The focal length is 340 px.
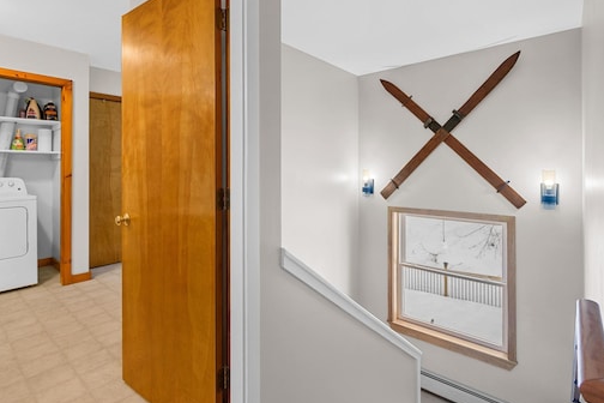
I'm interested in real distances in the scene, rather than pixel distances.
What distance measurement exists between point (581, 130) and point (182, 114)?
3.28 m

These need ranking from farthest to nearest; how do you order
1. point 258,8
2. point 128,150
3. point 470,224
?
point 470,224 → point 128,150 → point 258,8

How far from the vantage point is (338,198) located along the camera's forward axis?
425 centimetres

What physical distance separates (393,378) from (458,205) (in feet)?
7.21

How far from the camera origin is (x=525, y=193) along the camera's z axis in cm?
338

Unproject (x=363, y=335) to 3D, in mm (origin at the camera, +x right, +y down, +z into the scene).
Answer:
(348, 752, 1949)

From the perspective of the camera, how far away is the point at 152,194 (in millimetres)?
1644

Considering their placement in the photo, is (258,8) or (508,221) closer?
(258,8)

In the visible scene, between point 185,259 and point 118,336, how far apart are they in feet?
4.25

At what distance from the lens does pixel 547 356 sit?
3305 mm

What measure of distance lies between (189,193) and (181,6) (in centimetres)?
82

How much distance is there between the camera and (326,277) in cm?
408

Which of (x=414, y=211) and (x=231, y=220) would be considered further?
(x=414, y=211)

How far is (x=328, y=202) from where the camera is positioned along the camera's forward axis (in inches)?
161

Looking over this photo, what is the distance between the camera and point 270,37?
1369 millimetres

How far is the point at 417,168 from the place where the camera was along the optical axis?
4.04 m

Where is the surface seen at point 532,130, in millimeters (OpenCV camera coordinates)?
(2254, -699, 3306)

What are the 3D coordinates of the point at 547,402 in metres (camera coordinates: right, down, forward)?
(2.37, 1.94, 3.33)

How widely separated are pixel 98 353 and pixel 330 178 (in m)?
2.80

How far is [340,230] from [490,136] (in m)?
1.97

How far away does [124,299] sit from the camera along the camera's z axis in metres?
1.87

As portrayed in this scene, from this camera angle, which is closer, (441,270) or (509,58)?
(509,58)

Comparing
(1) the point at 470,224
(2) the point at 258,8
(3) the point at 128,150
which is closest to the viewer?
(2) the point at 258,8
